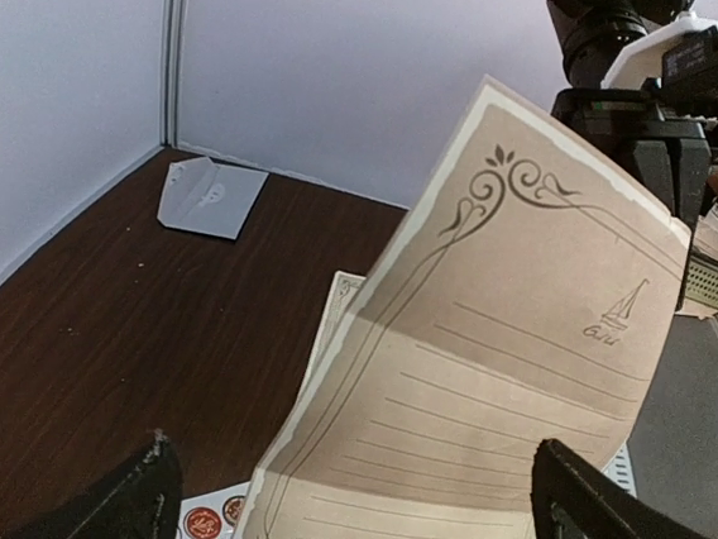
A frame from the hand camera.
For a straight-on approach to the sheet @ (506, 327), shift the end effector 44 mm right and 17 mm up.
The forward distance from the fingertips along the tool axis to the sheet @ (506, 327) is 36 mm.
